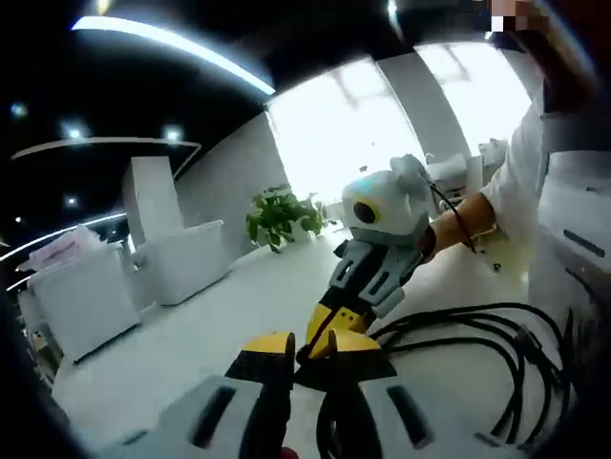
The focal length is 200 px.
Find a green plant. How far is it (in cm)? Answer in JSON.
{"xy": [279, 206], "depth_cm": 97.7}
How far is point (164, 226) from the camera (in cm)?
229.6
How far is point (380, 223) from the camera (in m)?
0.169
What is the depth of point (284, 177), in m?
2.712
